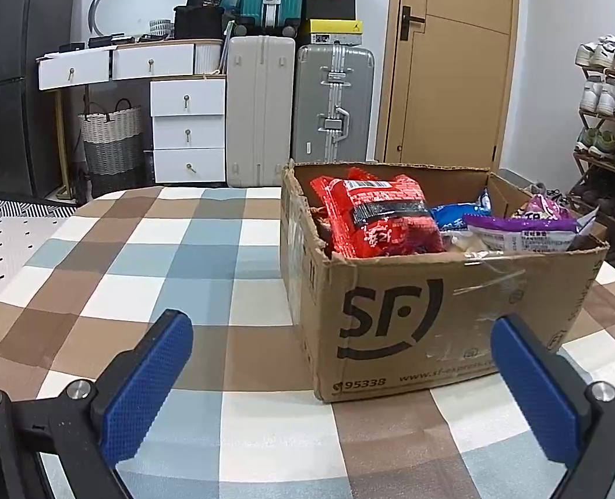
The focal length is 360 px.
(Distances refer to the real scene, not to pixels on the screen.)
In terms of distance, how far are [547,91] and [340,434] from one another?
280.6cm

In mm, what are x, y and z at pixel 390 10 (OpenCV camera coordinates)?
(543, -1640, 2018)

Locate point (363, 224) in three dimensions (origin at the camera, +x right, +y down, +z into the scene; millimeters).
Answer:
(37, -16, 234)

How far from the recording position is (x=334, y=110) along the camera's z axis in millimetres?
1798

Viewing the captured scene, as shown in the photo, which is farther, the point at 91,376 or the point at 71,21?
the point at 71,21

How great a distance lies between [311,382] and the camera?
272 mm

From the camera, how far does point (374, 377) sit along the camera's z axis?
9.44 inches

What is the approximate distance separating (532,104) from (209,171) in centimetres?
242.1

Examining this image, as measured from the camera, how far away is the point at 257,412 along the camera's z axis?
24.3 centimetres

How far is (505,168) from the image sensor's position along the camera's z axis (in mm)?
2729

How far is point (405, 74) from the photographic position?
225.3cm

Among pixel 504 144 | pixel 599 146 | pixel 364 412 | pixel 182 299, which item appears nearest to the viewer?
pixel 364 412

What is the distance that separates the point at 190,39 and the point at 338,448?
1972 millimetres

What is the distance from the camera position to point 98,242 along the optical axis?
0.44 meters

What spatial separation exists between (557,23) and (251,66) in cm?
222.2

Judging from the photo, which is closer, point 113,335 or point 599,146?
point 113,335

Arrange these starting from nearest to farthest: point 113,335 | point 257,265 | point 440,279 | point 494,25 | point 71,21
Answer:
point 440,279, point 113,335, point 257,265, point 71,21, point 494,25

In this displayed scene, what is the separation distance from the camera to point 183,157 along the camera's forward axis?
6.255 feet

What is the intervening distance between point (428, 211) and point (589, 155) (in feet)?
6.55

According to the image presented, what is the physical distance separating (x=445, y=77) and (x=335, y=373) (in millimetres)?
2635

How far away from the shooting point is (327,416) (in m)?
0.24

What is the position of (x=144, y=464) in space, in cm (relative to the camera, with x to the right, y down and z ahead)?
(-11.1, 14.5, 19.0)

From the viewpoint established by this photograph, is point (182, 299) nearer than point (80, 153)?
Yes
